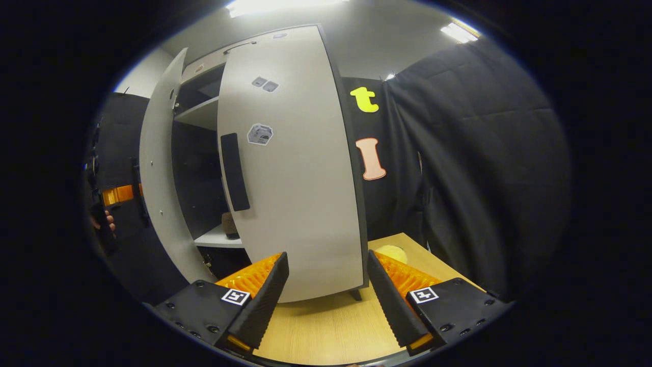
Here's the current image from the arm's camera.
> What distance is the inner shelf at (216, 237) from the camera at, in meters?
0.404 meters
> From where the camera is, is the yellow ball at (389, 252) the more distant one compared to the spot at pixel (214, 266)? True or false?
true
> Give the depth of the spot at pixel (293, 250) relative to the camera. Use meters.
0.300 meters
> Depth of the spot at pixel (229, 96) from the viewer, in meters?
0.224 meters
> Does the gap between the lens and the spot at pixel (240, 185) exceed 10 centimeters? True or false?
true
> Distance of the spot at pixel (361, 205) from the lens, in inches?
13.0 inches
